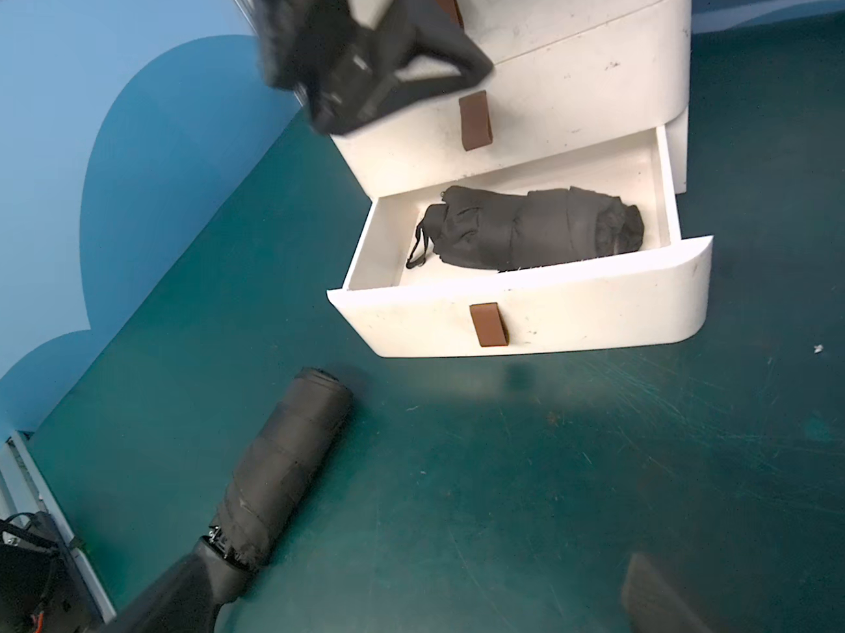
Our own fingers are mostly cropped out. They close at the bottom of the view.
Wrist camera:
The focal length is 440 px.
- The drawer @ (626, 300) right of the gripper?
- Yep.
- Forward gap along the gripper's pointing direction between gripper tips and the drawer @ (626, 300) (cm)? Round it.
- 20 centimeters.
